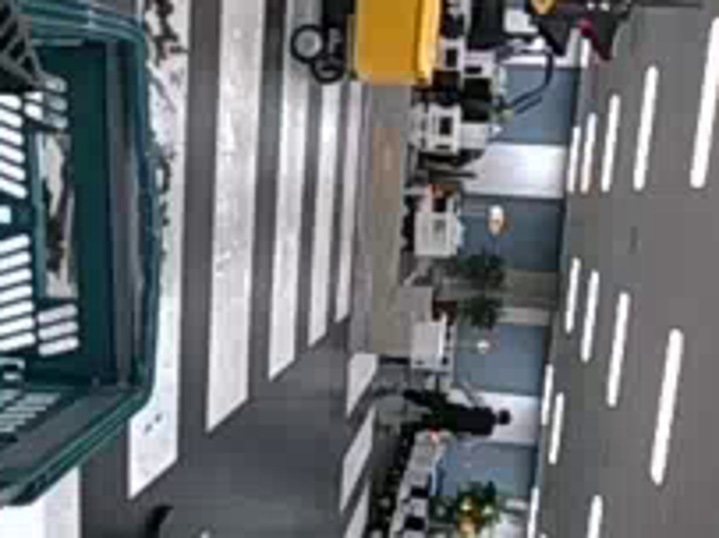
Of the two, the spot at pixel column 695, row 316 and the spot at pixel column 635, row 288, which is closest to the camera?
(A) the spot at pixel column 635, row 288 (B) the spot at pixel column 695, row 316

(B)

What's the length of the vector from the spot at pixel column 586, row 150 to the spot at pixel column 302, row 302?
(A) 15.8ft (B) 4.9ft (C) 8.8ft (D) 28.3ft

(D)

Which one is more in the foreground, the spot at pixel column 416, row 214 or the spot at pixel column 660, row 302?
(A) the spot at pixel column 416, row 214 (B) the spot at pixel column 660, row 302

(B)

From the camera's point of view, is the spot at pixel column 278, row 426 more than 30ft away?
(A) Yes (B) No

(B)

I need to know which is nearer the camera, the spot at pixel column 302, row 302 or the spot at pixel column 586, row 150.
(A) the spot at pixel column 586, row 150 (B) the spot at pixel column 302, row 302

(B)

